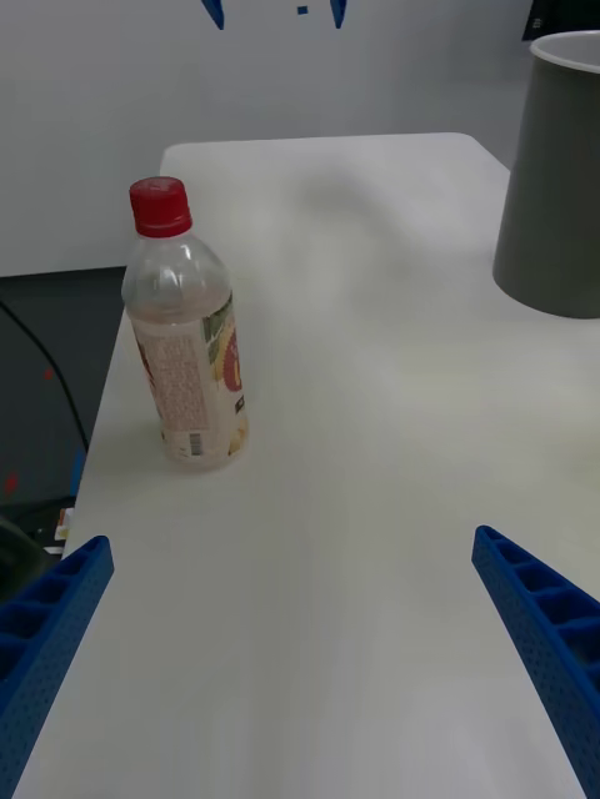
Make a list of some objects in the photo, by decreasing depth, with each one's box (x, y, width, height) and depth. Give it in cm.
gray trash can: [494, 31, 106, 287], 50.5 cm
plastic bottle: [122, 177, 126, 291], 28.3 cm

